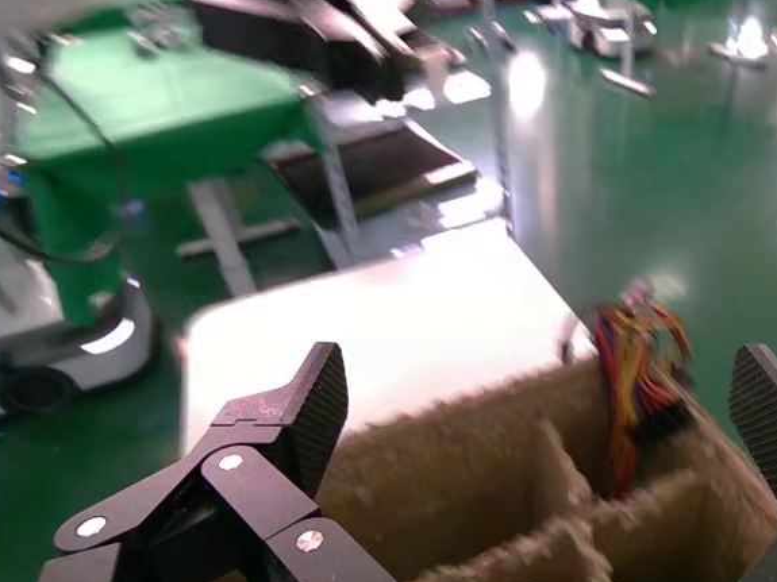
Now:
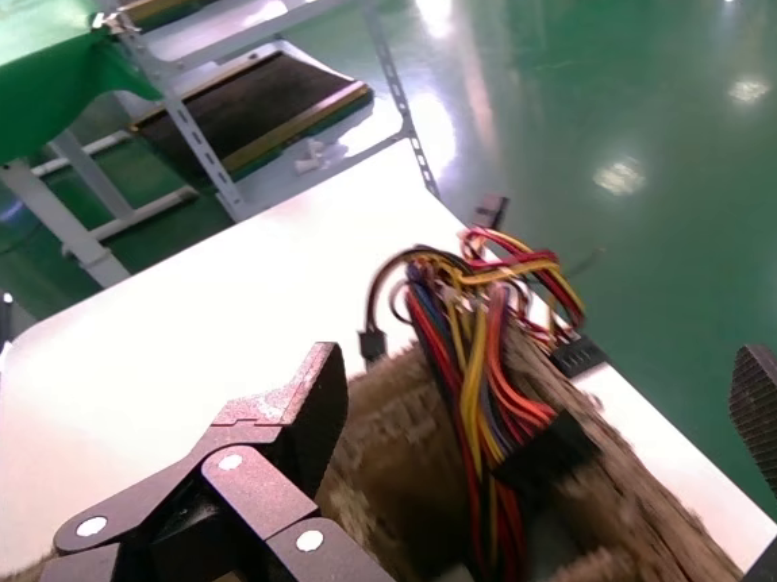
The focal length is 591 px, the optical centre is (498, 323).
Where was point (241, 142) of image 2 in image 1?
[362, 193]
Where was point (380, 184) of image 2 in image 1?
[497, 252]
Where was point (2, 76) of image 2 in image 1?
[224, 118]
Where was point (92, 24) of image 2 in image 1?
[295, 91]
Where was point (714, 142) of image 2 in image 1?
[763, 268]
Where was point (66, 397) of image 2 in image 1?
[245, 363]
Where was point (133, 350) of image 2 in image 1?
[296, 339]
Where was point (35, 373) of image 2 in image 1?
[220, 342]
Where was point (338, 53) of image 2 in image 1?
[440, 129]
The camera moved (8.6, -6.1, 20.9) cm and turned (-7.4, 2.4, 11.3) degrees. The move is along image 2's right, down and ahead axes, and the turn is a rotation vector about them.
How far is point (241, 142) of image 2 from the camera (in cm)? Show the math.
In image 1: (362, 193)
Lens distortion: small
With the camera's turn undone = (362, 193) rotated by (7.4, -2.4, -11.3) degrees = (299, 142)
Disparity in x = 299 - 241 = 58 px
Pixels from centre = 299 - 498 = -199 px
Depth = (focal length · move right - pixels from centre · move ahead) / disparity = (591 · 8.6 - (-199) · 20.9) / 58 = (5082.6 - (-4159.1)) / 58 = 9241.7 / 58 = 159.3 cm
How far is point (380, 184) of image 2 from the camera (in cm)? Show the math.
In image 1: (497, 252)
Lens distortion: small
With the camera's turn undone = (497, 252) rotated by (7.4, -2.4, -11.3) degrees = (450, 177)
Disparity in x = 450 - 380 = 70 px
Pixels from centre = 450 - 498 = -48 px
Depth = (focal length · move right - pixels from centre · move ahead) / disparity = (591 · 8.6 - (-48) · 20.9) / 70 = (5082.6 - (-1003.2)) / 70 = 6085.8 / 70 = 86.9 cm
